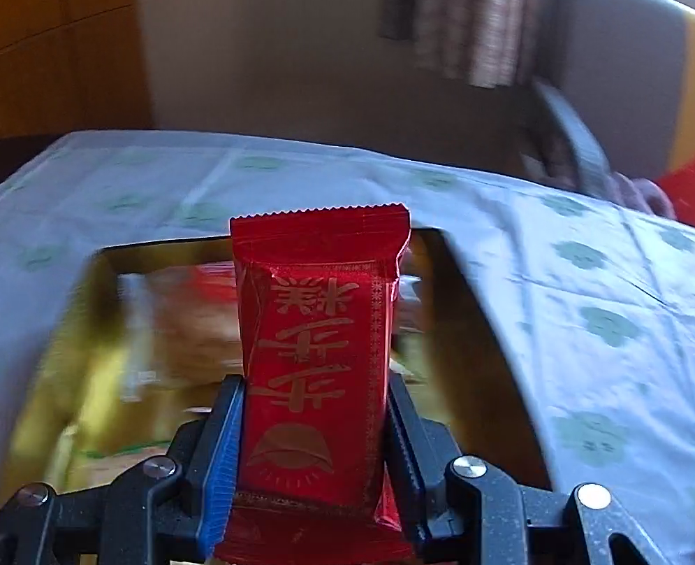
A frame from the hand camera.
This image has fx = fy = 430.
Am I right that the point at [112, 231] is closer to the camera than the point at [235, 303], or not? no
Straight-line distance, the point at [112, 231] to the point at [473, 138]? Tell me briefly. approx 49.1 inches
Camera distance of the point at [473, 138]? Tell me briefly. 53.2 inches, roughly.
